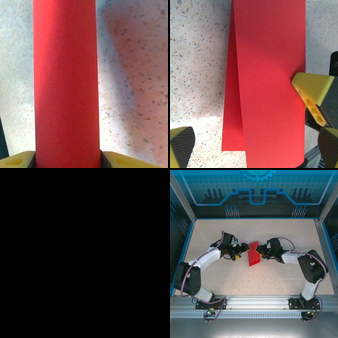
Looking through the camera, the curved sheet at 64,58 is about 75 millimeters away.
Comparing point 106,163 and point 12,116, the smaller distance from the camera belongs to point 106,163.
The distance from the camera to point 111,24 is 163 millimeters.
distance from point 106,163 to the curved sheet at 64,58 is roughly 41 millimeters
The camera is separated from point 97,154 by 79 millimeters.
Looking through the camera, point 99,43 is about 180 millimeters away.
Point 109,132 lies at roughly 193 millimeters from the camera.
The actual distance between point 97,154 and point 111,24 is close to 110 millimeters.
